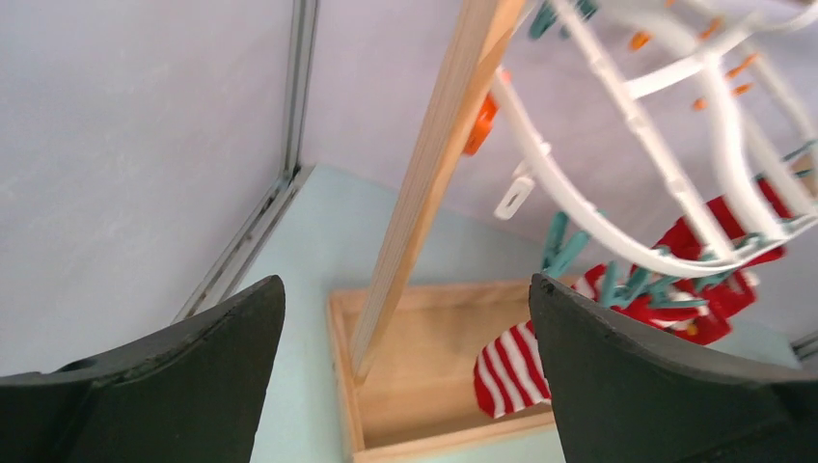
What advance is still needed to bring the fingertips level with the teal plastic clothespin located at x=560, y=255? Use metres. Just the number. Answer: 0.112
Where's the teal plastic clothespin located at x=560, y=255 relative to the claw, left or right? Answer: right
